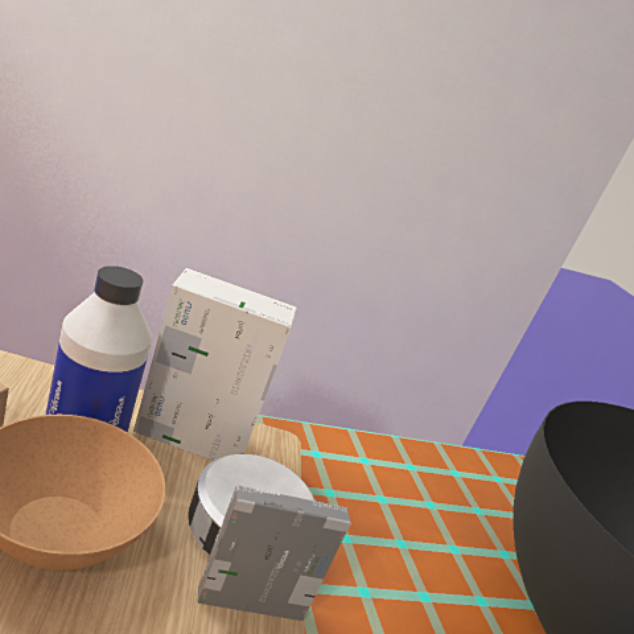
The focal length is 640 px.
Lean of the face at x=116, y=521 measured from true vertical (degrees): 41
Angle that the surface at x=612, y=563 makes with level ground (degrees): 89
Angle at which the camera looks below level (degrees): 24
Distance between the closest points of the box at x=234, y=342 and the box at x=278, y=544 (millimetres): 115
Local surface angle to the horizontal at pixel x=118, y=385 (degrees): 90
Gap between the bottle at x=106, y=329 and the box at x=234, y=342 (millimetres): 9
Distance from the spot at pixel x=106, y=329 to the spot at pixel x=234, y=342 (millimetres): 92
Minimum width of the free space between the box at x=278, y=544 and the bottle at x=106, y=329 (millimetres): 118
